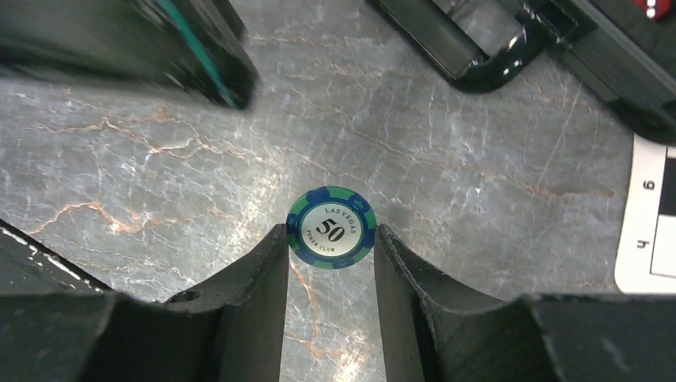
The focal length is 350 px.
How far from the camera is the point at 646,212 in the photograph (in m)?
0.21

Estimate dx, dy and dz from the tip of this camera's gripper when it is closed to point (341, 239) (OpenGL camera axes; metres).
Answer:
(0.004, -0.004, -0.001)

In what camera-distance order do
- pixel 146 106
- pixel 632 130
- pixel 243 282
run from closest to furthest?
pixel 243 282
pixel 632 130
pixel 146 106

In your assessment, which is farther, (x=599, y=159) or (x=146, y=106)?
(x=146, y=106)

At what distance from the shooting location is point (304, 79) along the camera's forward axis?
0.808ft

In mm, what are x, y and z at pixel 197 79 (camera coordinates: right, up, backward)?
(-37, 30, -91)

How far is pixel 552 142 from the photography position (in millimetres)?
224

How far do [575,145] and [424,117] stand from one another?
0.10 m

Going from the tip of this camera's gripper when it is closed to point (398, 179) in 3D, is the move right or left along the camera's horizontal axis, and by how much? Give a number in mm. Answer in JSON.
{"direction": "right", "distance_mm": 44}

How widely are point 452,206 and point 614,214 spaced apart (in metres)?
0.10

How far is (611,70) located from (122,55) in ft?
0.76

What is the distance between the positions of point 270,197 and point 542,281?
0.627 feet

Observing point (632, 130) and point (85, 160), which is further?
point (85, 160)

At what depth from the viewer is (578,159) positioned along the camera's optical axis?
0.22 metres

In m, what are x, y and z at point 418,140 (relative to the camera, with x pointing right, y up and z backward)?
(0.056, 0.035, -0.235)

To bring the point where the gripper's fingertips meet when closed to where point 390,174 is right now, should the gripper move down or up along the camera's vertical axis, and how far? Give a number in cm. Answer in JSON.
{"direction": "up", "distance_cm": 2.9}

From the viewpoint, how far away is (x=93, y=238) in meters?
0.27

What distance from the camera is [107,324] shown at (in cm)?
3.2

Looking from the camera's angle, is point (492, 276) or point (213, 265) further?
point (213, 265)

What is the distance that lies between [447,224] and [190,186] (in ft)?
0.61

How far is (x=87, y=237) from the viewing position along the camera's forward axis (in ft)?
0.87

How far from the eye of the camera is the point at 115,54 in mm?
82

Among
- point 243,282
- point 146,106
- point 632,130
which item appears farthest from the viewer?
point 146,106

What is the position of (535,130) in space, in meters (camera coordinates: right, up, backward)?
(0.131, 0.040, -0.225)

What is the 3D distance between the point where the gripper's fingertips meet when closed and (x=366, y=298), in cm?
10.7

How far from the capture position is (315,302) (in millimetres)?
242

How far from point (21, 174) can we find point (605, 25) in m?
0.41
